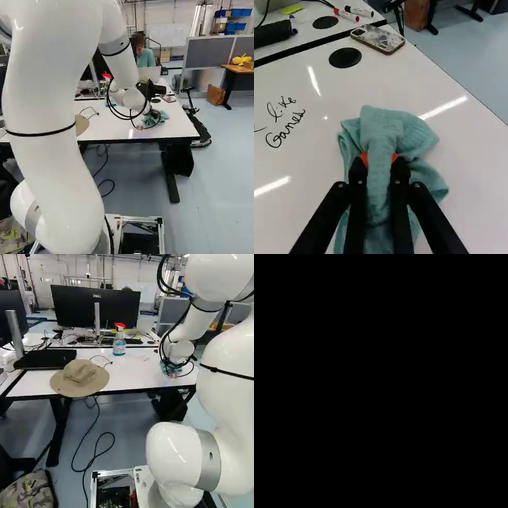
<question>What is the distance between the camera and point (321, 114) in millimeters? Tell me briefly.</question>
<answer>255 mm from the camera.</answer>
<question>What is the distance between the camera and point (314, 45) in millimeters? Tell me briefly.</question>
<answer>393 mm from the camera.</answer>
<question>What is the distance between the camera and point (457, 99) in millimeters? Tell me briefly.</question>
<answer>268 mm from the camera.</answer>
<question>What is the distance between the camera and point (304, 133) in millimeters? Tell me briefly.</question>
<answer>234 mm from the camera.</answer>
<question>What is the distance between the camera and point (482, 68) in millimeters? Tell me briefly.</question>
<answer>1501 mm from the camera.</answer>
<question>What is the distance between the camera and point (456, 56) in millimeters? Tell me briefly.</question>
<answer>1613 mm from the camera.</answer>
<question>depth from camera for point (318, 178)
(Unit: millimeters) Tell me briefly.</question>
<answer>That's 194 mm.</answer>
